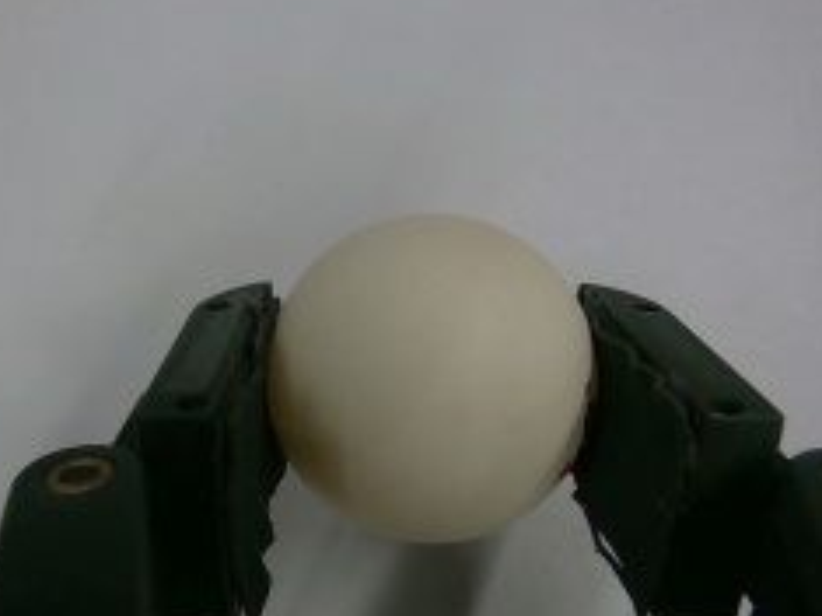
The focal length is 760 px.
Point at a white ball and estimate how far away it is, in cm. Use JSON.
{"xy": [428, 379], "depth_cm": 8.0}
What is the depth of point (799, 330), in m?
0.141
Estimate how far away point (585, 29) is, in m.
0.174
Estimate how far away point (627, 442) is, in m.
0.084
